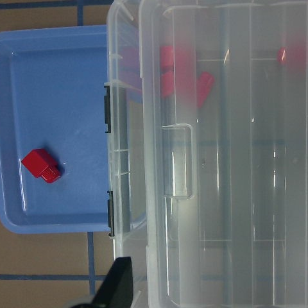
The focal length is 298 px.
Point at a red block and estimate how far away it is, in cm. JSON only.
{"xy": [41, 164], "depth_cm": 47.9}
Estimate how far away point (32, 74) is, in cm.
49.6
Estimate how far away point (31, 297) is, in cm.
52.9
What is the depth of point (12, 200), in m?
0.501
